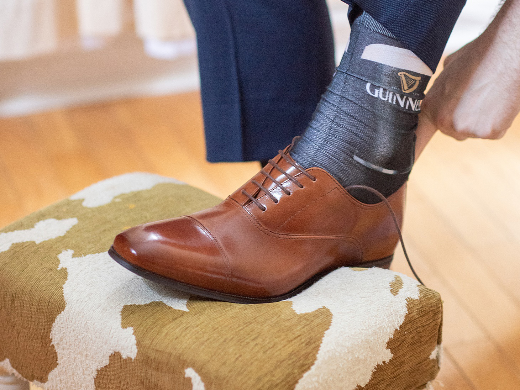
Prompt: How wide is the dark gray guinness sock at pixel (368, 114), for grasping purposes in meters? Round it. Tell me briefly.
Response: roughly 0.1 m

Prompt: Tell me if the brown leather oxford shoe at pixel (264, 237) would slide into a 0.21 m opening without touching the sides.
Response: Yes.

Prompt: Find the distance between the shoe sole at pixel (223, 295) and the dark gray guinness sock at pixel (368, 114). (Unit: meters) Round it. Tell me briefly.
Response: 0.2 m

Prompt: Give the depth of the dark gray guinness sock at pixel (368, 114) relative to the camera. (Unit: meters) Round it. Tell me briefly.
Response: It's 1.3 m away.

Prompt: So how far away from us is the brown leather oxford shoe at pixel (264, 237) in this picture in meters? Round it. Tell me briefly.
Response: 1.3 m.

